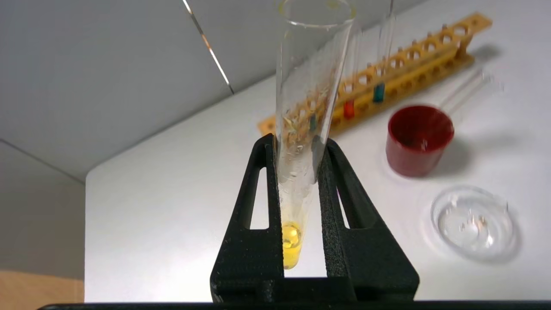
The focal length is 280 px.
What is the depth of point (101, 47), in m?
0.463
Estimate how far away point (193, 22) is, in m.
0.495
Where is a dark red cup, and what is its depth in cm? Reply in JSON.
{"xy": [419, 137], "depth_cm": 43.3}
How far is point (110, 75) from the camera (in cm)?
50.4
